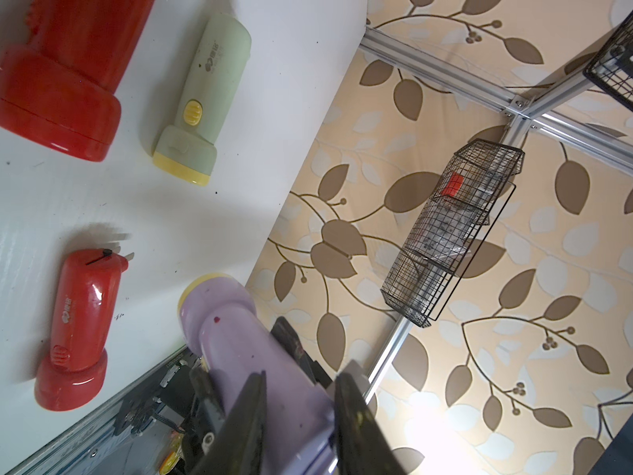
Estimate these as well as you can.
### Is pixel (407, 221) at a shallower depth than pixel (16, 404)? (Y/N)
N

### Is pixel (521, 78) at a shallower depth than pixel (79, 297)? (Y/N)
N

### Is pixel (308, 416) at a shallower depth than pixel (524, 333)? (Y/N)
Y

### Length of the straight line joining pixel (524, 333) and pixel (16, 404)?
89.7 cm

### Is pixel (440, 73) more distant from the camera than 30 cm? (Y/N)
Y

